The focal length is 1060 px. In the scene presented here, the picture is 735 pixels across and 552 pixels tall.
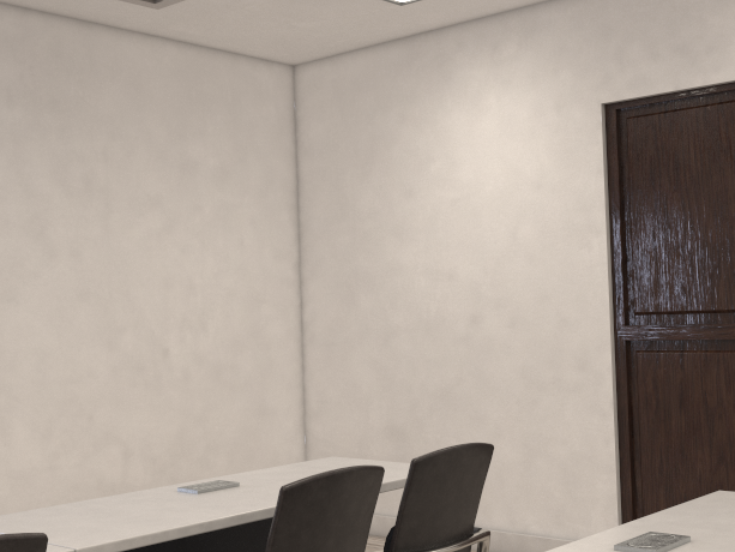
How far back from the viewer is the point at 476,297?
19.4ft

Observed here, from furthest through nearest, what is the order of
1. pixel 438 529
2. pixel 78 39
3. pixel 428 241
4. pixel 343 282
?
pixel 343 282 > pixel 428 241 > pixel 78 39 > pixel 438 529

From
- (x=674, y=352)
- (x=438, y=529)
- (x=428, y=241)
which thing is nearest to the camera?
(x=438, y=529)

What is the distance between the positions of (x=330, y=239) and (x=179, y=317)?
112 cm

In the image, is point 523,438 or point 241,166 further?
point 241,166

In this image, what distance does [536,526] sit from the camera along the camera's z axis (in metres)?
5.63

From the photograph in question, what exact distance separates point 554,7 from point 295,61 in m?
1.84

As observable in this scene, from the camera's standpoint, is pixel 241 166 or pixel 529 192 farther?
pixel 241 166

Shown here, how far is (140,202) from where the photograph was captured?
588cm

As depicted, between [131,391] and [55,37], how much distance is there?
1916mm

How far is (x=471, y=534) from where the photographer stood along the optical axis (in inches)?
126

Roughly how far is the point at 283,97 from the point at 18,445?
9.07ft

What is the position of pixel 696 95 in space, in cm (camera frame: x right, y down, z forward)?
(157, -86, 511)

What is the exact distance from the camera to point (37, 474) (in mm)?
5311

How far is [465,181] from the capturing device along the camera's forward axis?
234 inches

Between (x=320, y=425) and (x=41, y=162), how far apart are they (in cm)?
240

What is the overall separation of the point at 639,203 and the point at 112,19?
2.92 metres

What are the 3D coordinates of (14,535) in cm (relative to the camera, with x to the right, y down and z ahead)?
(-65, 48, 194)

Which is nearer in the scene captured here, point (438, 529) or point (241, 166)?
point (438, 529)

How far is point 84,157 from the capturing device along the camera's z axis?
5.61 metres

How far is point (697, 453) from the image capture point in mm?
5110

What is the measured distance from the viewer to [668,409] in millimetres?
5203

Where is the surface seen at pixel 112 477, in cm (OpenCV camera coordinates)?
(-136, 107, 564)
